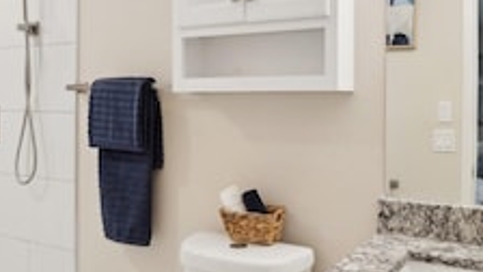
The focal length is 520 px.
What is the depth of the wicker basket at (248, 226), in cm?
152.4
